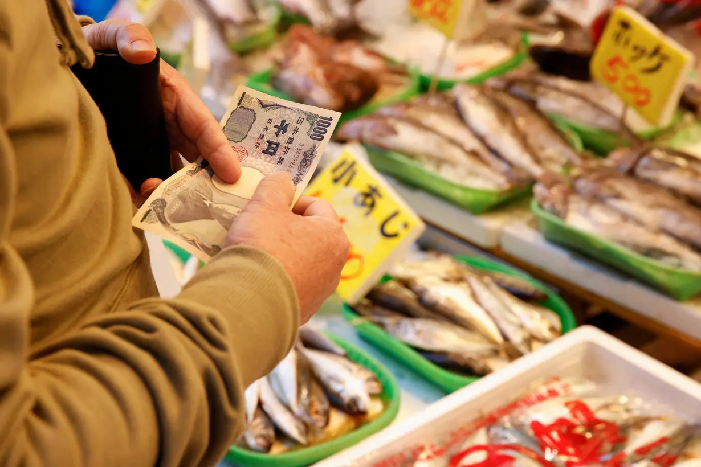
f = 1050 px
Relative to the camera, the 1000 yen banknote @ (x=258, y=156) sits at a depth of 0.798 m.
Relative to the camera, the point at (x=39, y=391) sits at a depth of 0.578 m.
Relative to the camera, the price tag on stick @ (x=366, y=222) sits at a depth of 1.117 m.
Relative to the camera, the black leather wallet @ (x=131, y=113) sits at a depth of 0.766 m.
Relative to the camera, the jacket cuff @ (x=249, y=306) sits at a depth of 0.640 m.
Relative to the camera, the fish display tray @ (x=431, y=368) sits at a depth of 1.014 m.
